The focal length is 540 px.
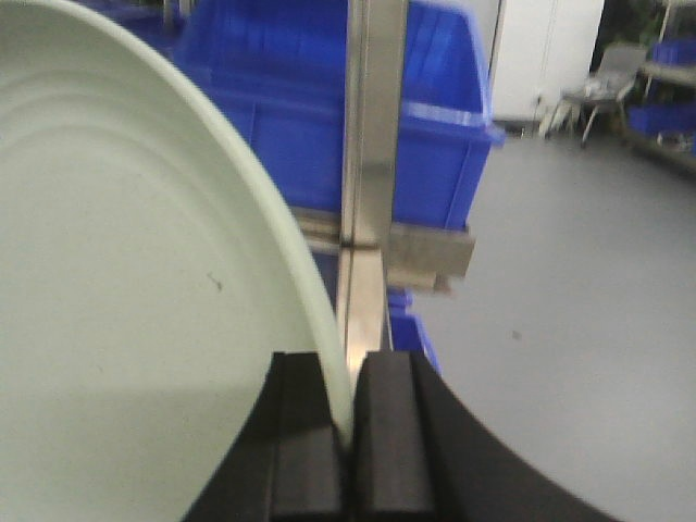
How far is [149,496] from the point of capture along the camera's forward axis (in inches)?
5.77

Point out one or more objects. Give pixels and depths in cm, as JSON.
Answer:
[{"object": "steel post", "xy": [371, 143], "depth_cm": 64.4}, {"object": "green plate", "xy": [120, 305], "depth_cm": 15.2}]

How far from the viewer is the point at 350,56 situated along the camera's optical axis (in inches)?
24.04

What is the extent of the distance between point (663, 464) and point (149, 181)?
1526mm

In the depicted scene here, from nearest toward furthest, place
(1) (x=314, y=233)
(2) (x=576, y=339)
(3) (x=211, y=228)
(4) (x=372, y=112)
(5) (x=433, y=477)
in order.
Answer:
1. (5) (x=433, y=477)
2. (3) (x=211, y=228)
3. (4) (x=372, y=112)
4. (1) (x=314, y=233)
5. (2) (x=576, y=339)

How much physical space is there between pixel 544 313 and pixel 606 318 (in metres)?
0.209

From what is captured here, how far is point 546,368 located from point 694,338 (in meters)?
0.551

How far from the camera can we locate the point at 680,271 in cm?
223.6

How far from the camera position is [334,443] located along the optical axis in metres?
0.084

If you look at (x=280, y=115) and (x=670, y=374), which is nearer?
(x=280, y=115)

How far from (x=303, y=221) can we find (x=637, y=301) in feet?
5.732

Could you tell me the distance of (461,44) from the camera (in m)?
0.898

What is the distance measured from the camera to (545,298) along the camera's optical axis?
2.060 metres

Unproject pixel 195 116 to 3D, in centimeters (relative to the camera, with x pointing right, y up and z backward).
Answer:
(-3.4, 2.8, -12.0)

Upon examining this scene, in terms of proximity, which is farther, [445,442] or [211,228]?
[211,228]

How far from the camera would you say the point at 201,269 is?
0.139m

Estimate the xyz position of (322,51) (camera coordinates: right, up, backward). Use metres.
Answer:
(-0.043, 0.328, -0.923)

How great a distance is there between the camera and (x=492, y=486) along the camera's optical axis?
6.8 centimetres
